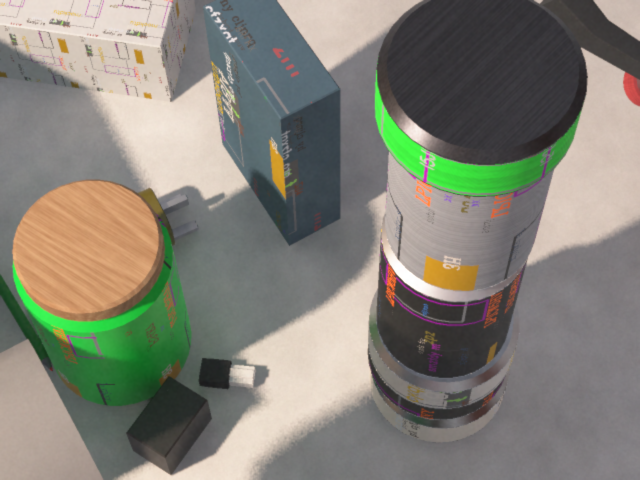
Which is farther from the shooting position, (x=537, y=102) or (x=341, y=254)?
(x=341, y=254)

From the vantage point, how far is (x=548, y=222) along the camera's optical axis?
0.946 meters

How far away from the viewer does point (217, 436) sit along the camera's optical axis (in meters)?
0.881

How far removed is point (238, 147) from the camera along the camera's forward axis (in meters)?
0.934

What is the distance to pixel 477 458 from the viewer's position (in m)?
0.873

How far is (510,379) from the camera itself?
896 mm

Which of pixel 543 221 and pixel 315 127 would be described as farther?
pixel 543 221

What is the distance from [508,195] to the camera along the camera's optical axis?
23.67 inches

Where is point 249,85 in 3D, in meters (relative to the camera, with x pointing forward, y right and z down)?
(0.825, -0.041, -0.089)

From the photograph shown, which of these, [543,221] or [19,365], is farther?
[543,221]

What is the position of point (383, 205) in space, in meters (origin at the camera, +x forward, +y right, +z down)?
(0.953, 0.042, -0.023)

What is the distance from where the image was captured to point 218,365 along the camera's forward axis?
88.9 centimetres

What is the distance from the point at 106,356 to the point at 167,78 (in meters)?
0.234

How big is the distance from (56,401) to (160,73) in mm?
425

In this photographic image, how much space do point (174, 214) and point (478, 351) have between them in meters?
0.278

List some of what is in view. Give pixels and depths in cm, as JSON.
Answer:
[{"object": "can", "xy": [479, 94], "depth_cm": 56.6}, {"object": "plug", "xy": [225, 374], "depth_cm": 88.7}]

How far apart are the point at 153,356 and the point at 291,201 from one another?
0.131 metres

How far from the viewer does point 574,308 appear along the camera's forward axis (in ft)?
3.010
